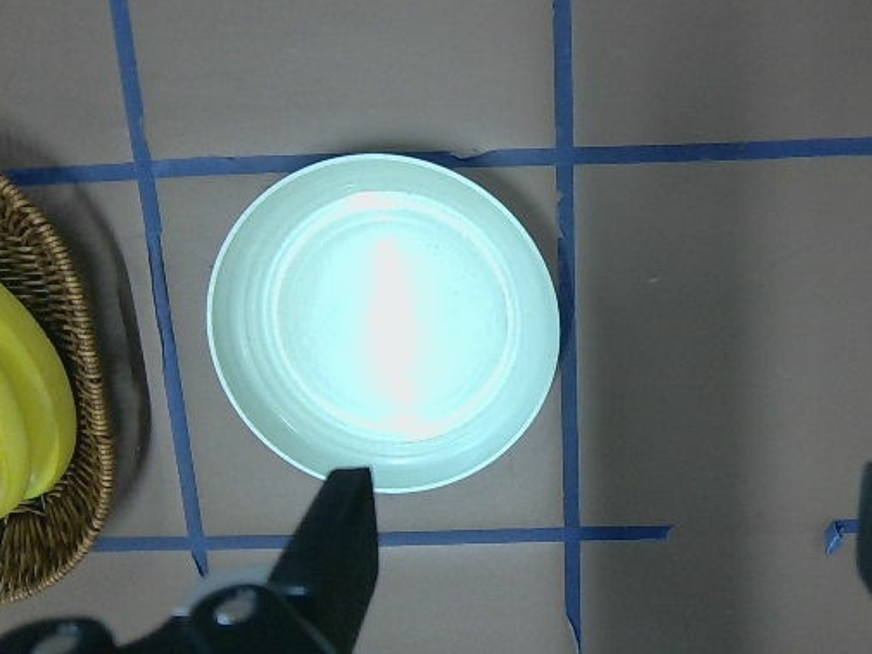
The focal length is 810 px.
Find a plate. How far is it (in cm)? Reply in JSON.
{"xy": [384, 313], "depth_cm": 46.8}
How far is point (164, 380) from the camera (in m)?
0.485
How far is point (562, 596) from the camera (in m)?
0.519
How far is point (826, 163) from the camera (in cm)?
45.5
